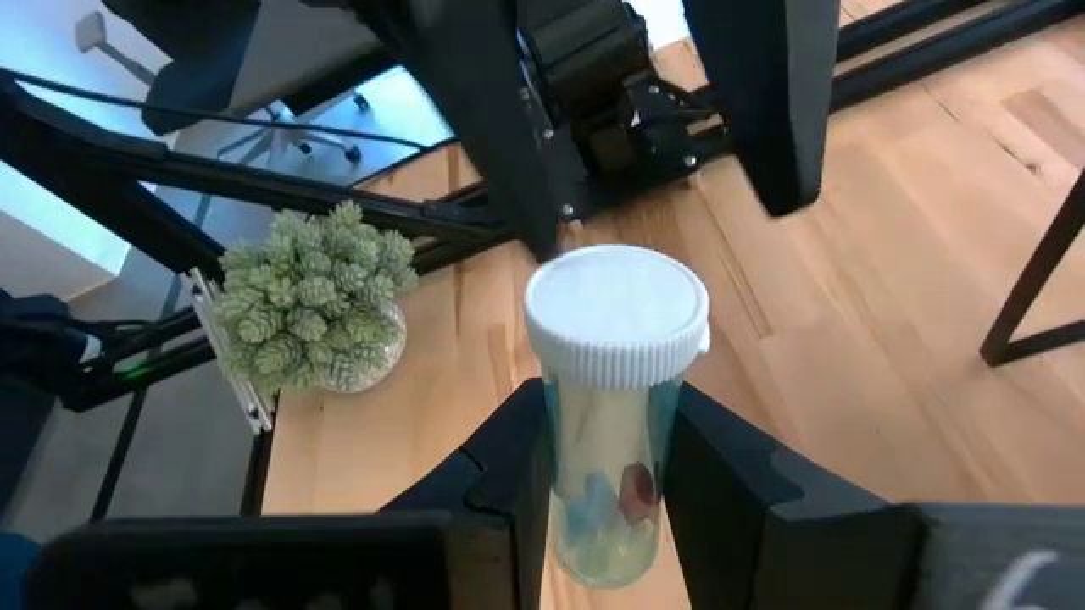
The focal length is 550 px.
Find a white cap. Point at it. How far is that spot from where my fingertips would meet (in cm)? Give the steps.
Where the fingertips would meet: at (606, 399), depth: about 10.9 cm
White cap: at (616, 299), depth: about 8.2 cm
Ahead = object depth - fingertip depth = 8.2 - 10.9 = -2.7 cm
Right of the fingertips: about -0.1 cm
Down from the fingertips: about -2.0 cm
Straight-line distance = sqrt(ahead^2 + right^2 + down^2) = sqrt((-2.7)^2 + (-0.1)^2 + (-2.0)^2) = 3.4 cm
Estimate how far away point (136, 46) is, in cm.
215.4
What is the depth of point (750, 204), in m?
0.427
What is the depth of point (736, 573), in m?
0.066
